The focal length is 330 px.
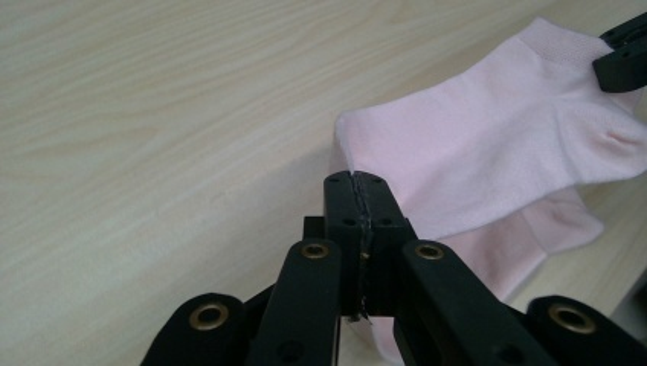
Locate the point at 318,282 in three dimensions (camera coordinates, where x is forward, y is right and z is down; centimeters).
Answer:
(6.4, -0.1, 1.9)

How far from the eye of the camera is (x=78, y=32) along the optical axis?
0.23 meters

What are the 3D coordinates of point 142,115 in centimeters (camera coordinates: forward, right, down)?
(20.3, -11.1, -4.2)

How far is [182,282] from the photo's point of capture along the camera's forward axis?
0.532 feet

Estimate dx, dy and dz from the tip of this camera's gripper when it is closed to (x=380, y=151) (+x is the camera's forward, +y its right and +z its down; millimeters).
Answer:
(29, 15, -21)

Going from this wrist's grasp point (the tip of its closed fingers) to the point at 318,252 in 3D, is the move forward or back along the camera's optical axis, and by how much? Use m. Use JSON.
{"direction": "back", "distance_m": 0.040}

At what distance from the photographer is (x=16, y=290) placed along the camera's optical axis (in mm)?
152

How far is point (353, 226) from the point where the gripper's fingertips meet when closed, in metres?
0.03

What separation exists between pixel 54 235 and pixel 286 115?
5.56 inches

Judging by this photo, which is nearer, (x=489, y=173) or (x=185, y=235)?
(x=489, y=173)

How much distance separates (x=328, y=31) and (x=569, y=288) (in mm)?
238

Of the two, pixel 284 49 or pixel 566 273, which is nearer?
pixel 566 273

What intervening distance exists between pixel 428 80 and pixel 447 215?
0.515 ft

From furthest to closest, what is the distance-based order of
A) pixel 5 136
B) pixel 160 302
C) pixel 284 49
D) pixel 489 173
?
pixel 284 49 → pixel 5 136 → pixel 160 302 → pixel 489 173

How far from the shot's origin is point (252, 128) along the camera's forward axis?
208 millimetres

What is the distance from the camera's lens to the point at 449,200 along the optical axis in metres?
0.13

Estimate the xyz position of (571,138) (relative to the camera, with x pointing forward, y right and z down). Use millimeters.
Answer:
(156, 118, -22)

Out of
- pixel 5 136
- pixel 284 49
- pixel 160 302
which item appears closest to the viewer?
pixel 160 302

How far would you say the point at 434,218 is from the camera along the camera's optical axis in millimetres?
126

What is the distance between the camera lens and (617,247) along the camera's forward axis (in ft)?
0.67

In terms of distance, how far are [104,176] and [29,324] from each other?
0.250ft

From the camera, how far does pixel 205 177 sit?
0.621 ft

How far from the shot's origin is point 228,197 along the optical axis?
0.609 ft

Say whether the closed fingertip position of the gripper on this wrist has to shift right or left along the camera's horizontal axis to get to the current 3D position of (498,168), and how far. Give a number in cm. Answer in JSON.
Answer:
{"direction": "right", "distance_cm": 6.3}

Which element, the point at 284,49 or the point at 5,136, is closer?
the point at 5,136

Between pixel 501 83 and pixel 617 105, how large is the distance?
60 mm

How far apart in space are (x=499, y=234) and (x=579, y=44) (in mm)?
106
